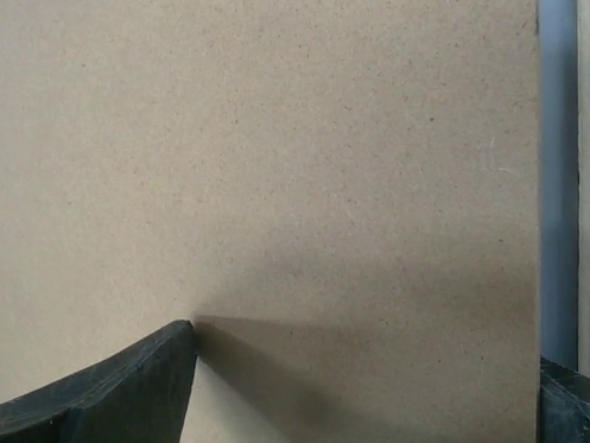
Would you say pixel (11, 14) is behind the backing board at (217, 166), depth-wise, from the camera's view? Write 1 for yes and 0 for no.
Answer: 1
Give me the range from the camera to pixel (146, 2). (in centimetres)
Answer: Its depth is about 15.0 cm.
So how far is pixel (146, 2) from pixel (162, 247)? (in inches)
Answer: My estimate is 2.8 in.
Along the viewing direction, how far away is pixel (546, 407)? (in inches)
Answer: Somewhere near 3.5 in.
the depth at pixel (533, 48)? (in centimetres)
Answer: Looks like 9.1 cm.
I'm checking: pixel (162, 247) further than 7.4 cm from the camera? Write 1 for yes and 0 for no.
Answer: 1
